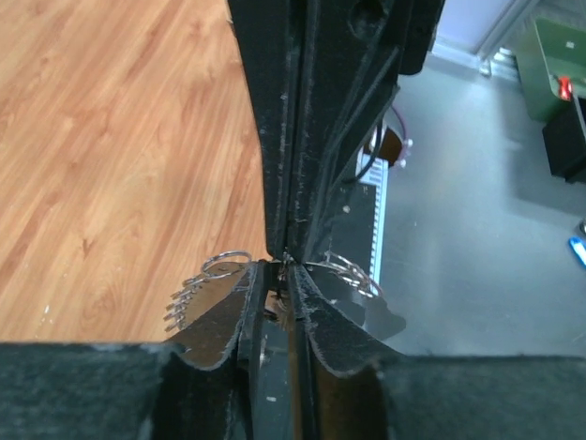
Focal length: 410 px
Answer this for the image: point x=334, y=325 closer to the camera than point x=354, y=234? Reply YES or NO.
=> YES
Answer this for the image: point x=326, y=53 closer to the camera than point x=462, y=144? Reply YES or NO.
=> YES
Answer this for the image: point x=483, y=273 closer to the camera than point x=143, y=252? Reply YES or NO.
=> NO
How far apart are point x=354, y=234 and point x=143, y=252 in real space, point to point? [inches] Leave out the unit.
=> 10.1
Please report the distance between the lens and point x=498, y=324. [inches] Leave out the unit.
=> 20.0
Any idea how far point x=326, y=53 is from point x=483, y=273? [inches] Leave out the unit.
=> 20.0
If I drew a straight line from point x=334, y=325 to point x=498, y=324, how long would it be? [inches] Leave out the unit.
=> 19.5
